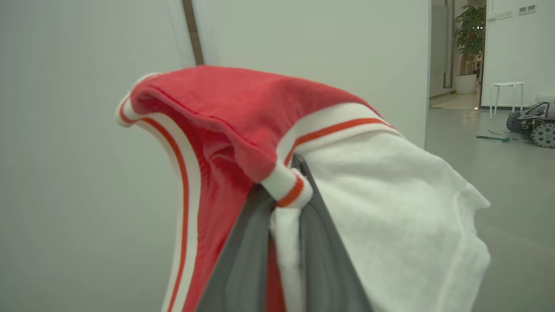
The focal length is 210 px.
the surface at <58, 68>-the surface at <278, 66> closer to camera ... the surface at <58, 68>
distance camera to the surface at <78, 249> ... 44.6 centimetres
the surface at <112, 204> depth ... 46.6 centimetres
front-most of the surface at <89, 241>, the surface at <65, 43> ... the surface at <65, 43>
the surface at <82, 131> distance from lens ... 41.8 centimetres
